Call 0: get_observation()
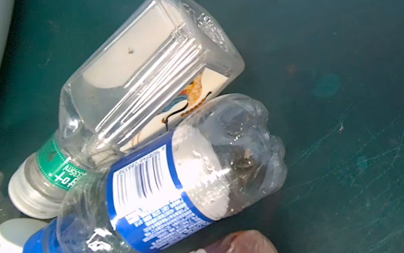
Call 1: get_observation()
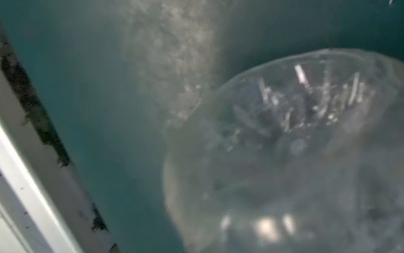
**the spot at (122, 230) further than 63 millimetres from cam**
yes

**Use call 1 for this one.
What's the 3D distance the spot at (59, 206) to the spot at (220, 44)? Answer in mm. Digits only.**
91

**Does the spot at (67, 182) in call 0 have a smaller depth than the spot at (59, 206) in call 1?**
no

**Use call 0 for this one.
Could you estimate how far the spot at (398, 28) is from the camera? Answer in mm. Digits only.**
191

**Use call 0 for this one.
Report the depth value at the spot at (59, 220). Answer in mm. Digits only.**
223

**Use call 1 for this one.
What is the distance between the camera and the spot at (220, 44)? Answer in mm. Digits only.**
105

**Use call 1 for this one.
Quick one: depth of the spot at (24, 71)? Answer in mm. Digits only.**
131

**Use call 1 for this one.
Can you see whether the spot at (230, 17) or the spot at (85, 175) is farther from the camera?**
spot at (85, 175)

